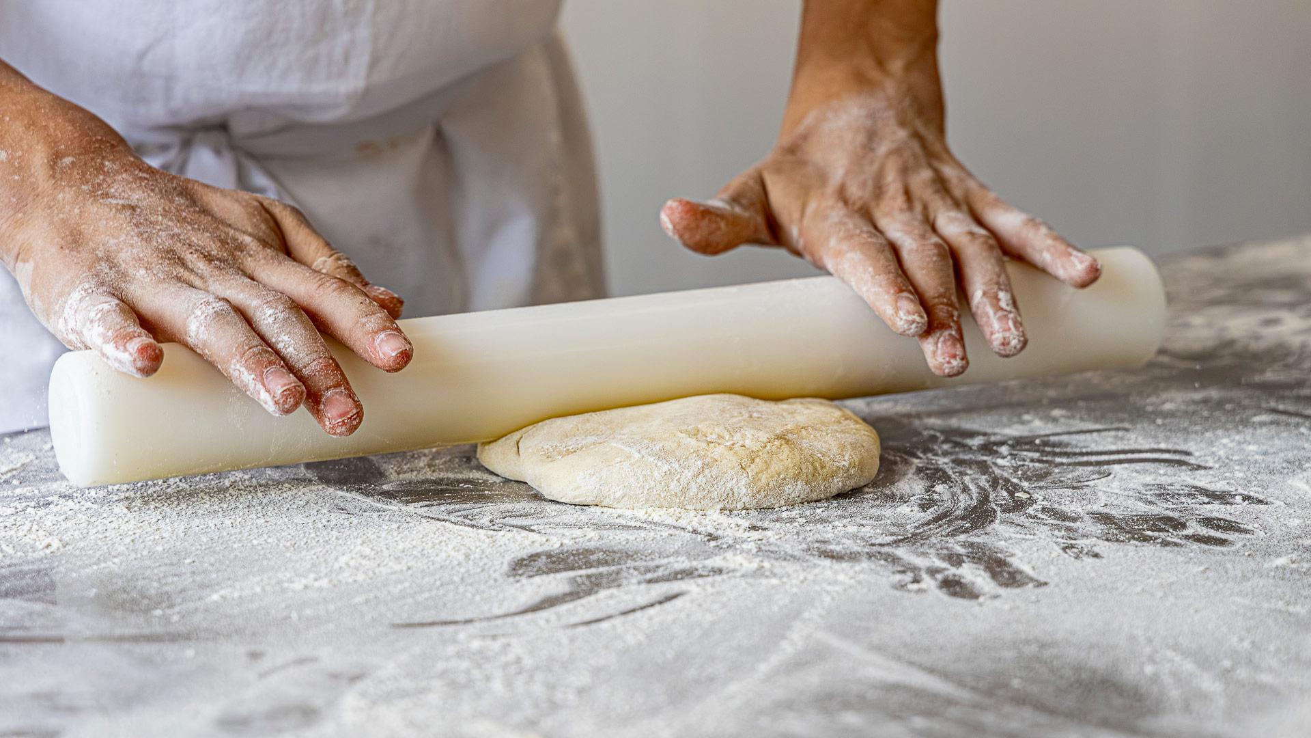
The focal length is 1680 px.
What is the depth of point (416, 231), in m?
0.950
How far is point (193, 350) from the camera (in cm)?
67.5
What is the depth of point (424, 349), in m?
0.712
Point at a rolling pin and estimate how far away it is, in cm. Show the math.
Position in the image: (585, 373)
Edge pixels: (50, 428), (1159, 302)
Size in pixels = sqrt((1159 - 50)**2 + (428 - 302)**2) = 1116 px
True size ~ 49.1 cm
Distance = focal length * true size / size in pixels = 1680 * 49.1 / 1116 = 73.9 cm
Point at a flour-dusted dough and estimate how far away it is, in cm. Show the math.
Position in the image: (691, 453)
Edge pixels: (478, 457), (876, 449)
Size in pixels = sqrt((876 - 478)**2 + (457 - 449)**2) = 398 px
True size ~ 16.3 cm
Distance = focal length * true size / size in pixels = 1680 * 16.3 / 398 = 68.8 cm
